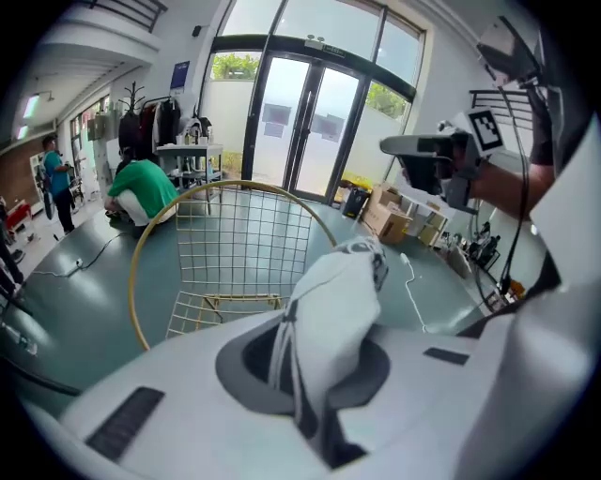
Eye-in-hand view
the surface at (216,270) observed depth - 3.4 feet
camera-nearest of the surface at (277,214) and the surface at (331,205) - the surface at (277,214)
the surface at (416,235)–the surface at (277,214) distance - 9.8 feet
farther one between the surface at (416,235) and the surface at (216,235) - the surface at (416,235)
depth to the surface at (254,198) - 7.1 feet
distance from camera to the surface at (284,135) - 6.4 feet
